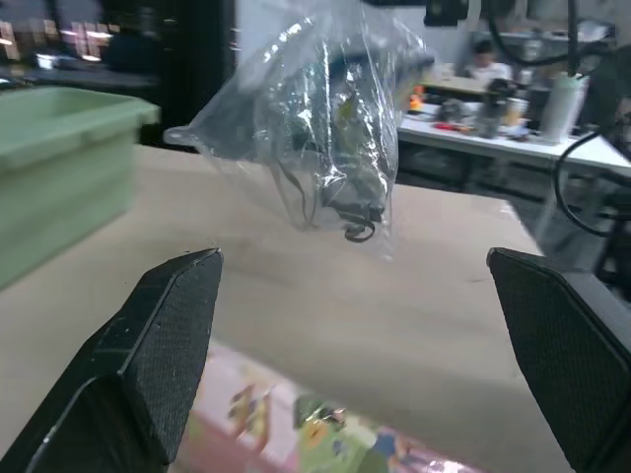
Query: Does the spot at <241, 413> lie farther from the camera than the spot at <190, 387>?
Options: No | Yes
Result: Yes
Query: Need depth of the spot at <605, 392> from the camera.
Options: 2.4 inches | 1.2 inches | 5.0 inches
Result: 2.4 inches
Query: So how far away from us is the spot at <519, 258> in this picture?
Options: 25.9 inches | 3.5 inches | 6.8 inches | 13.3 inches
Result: 3.5 inches
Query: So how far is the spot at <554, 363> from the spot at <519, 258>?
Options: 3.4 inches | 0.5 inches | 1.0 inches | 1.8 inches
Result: 1.0 inches
